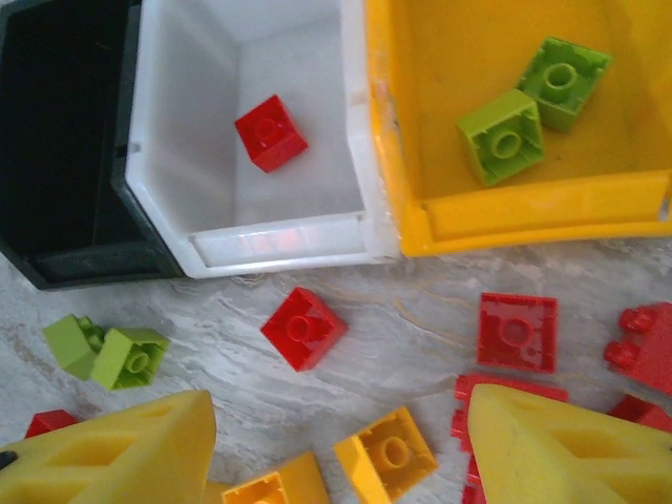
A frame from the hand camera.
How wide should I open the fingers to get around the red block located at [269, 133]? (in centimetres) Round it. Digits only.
3
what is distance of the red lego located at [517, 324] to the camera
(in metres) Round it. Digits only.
0.18
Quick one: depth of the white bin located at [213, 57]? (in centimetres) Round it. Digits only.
25
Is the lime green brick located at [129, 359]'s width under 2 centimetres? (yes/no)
No.
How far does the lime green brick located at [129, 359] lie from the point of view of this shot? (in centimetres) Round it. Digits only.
24
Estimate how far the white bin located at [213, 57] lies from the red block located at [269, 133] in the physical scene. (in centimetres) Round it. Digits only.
6
